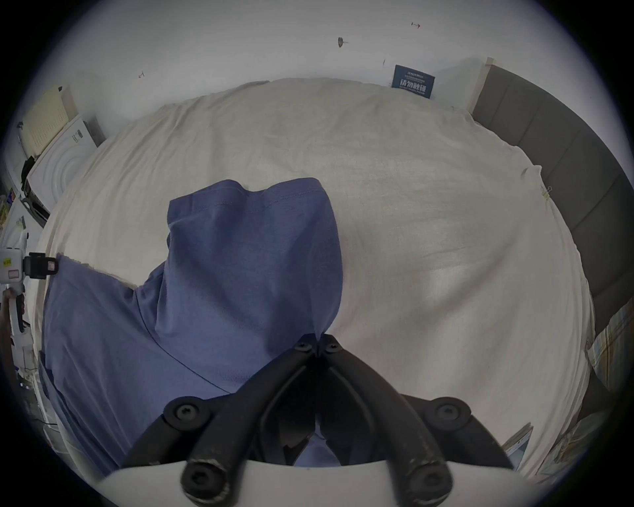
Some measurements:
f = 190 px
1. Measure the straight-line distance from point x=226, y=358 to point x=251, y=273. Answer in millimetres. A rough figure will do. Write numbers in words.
Sixty-six millimetres
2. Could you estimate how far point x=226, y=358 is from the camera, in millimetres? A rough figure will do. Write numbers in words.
One hundred seven millimetres
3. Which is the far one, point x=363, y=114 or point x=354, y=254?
Point x=363, y=114
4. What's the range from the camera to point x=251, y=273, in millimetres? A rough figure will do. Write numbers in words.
One hundred thirty-six millimetres
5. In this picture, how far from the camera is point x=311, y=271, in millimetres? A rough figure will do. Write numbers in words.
One hundred thirty-three millimetres
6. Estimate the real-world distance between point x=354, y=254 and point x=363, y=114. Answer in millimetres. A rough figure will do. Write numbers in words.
Three hundred five millimetres
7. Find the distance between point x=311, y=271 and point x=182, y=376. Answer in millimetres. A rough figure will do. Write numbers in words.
One hundred thirty-nine millimetres
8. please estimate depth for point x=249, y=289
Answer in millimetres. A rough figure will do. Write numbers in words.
One hundred thirty millimetres
